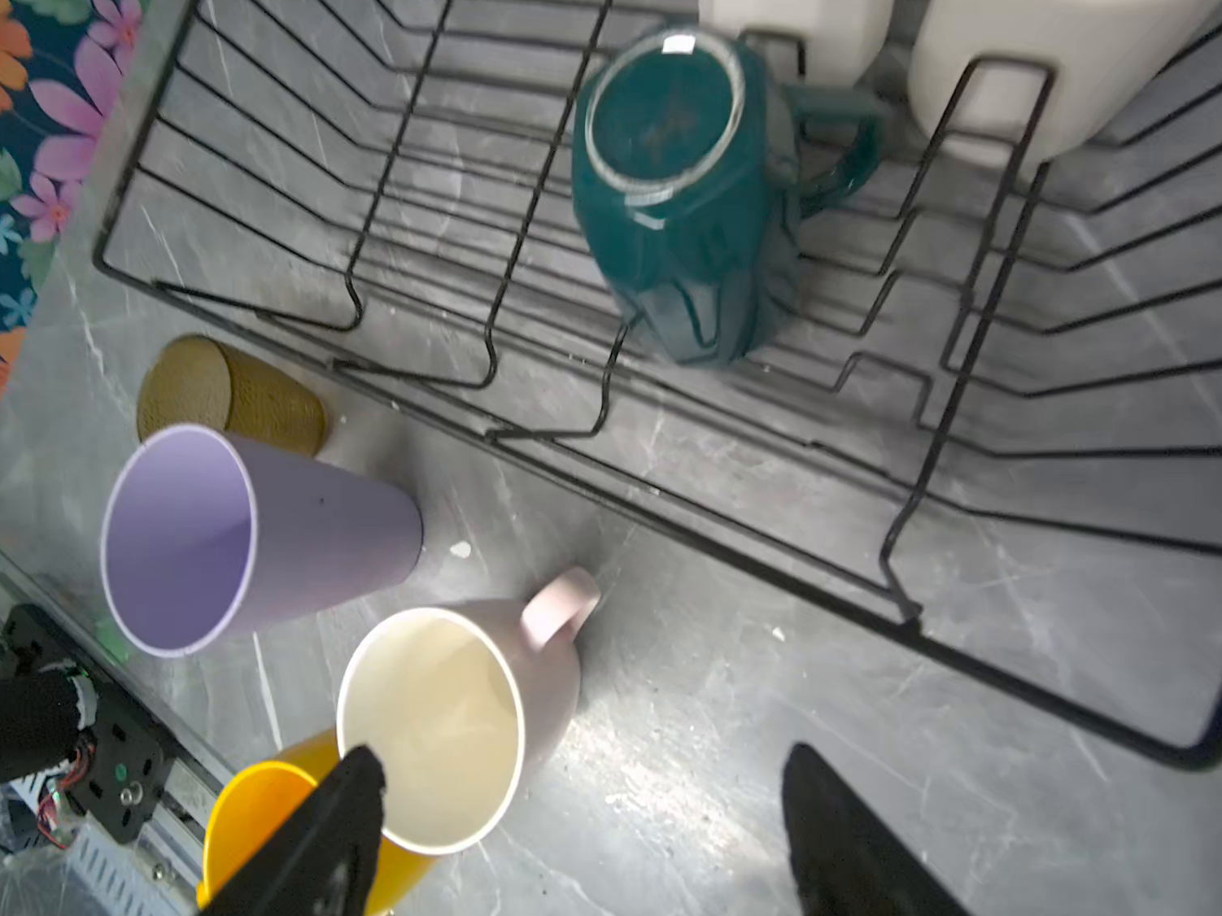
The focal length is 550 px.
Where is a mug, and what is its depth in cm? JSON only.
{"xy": [688, 207], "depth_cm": 15.9}
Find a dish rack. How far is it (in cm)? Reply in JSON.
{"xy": [1036, 458], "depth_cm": 23.4}
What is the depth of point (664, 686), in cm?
27.8
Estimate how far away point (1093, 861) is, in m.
0.218
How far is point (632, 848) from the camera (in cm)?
27.4
